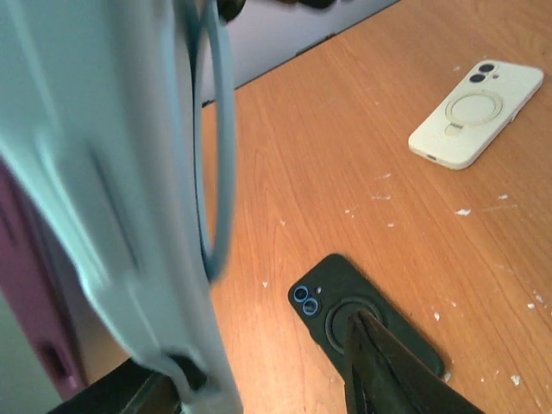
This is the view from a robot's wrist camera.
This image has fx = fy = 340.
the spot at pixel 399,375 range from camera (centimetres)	6.2
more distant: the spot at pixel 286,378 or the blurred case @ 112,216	spot at pixel 286,378
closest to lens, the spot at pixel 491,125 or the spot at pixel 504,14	spot at pixel 491,125
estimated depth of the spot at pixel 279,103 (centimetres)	57.1
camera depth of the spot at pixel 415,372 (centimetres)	6.4
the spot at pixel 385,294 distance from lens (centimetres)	32.7
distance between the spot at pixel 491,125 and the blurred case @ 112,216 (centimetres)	41.4
